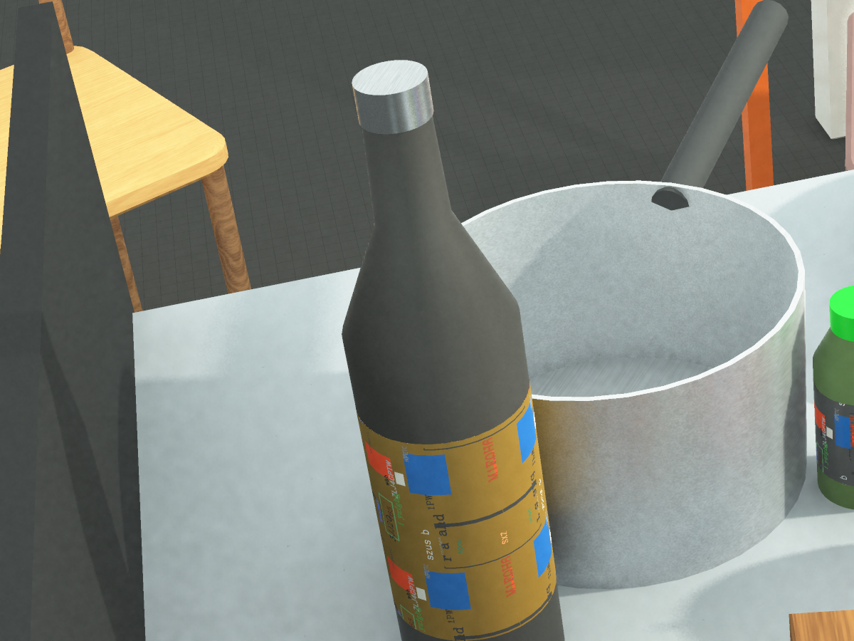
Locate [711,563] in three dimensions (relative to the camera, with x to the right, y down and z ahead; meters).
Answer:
(0.138, 0.117, 0.953)

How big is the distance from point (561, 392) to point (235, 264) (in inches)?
48.91

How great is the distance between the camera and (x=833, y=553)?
952mm

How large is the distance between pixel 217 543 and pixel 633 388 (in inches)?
9.56

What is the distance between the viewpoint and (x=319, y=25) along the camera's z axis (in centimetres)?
358.3

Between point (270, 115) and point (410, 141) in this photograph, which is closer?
point (410, 141)

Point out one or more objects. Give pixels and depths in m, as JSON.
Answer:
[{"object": "pot", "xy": [657, 322], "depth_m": 1.091}]

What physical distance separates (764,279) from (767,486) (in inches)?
4.79

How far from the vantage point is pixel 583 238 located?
1069 millimetres

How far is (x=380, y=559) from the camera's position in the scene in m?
1.00

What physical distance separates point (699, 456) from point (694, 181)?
0.19m

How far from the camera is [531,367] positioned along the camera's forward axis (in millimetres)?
1101

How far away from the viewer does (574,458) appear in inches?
35.82

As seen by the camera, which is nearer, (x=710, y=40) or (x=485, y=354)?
(x=485, y=354)

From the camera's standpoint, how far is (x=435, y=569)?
2.814 feet

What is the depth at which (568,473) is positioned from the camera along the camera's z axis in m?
0.92

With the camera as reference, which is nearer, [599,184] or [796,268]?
[796,268]

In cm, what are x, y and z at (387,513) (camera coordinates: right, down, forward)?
(-1.7, 8.4, 85.7)
